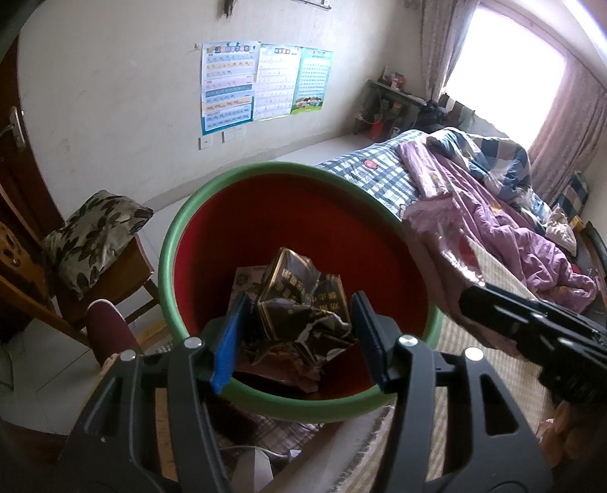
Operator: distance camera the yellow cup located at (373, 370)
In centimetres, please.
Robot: I can't spot any yellow cup.
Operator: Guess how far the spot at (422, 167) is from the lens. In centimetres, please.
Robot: It's about 117.9 cm away.
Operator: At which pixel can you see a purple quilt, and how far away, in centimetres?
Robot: (490, 200), 111.2 cm
